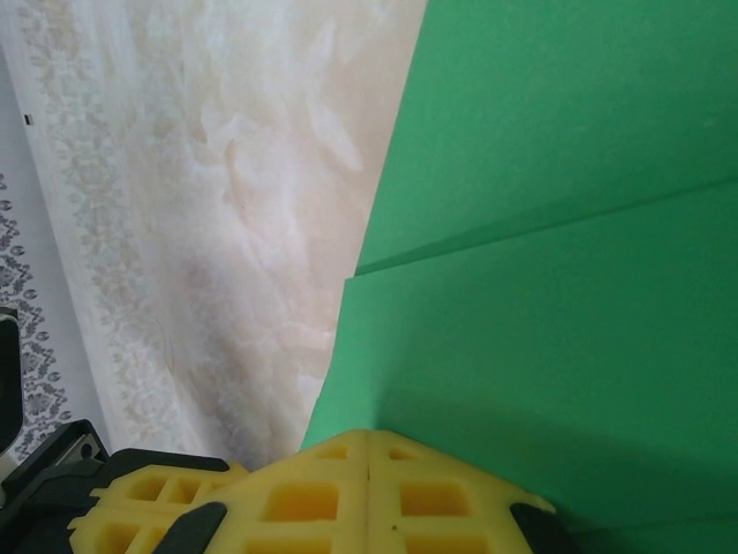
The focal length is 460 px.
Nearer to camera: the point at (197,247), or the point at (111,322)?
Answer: the point at (197,247)
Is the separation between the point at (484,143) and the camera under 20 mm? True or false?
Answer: false
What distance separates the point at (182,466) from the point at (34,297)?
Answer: around 557 mm
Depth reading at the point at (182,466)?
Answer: around 146 mm
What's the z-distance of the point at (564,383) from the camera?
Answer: around 59 mm
